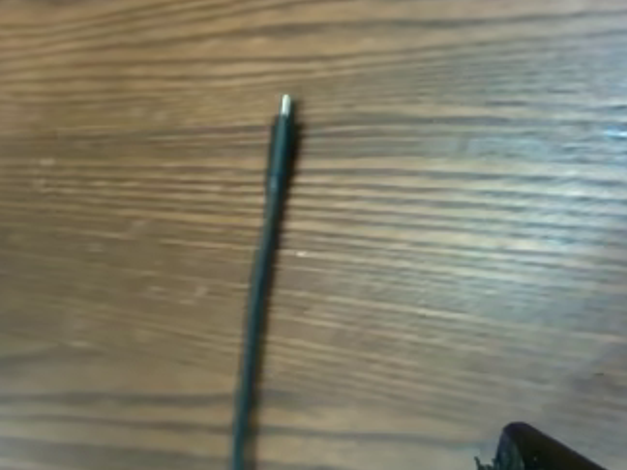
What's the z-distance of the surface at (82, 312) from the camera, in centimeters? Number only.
25
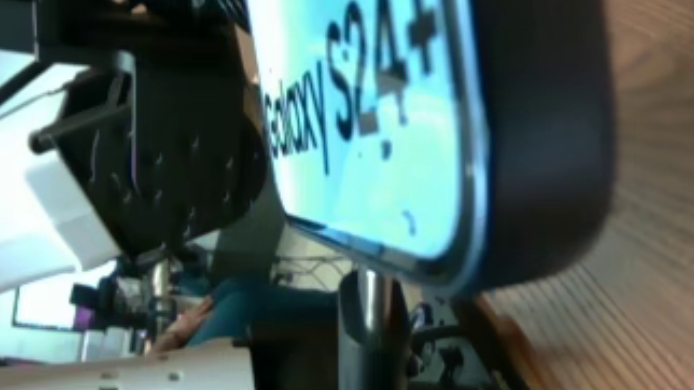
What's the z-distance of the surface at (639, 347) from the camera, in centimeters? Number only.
34
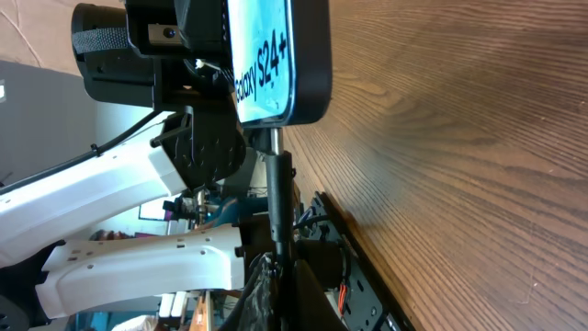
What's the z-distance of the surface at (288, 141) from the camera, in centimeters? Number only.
77
